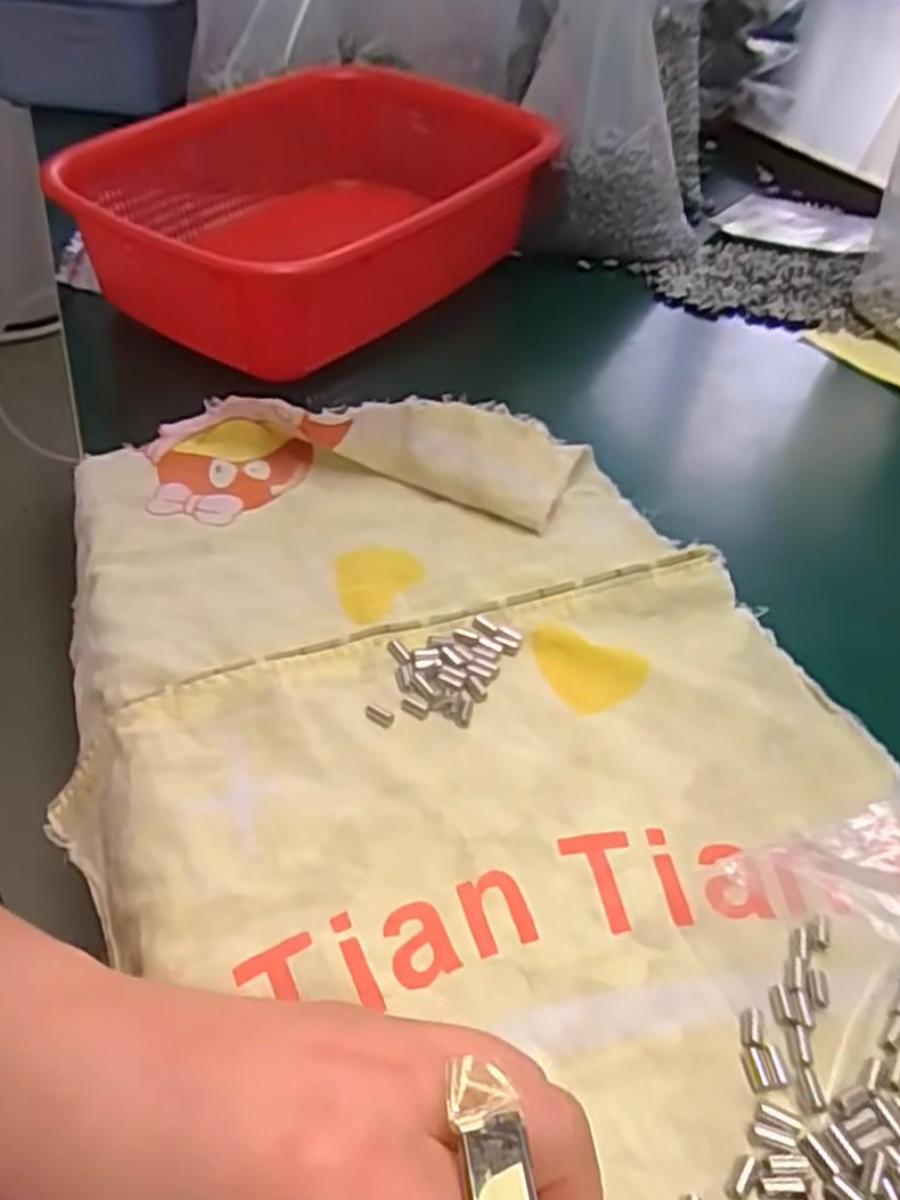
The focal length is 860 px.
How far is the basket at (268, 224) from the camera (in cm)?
56.7
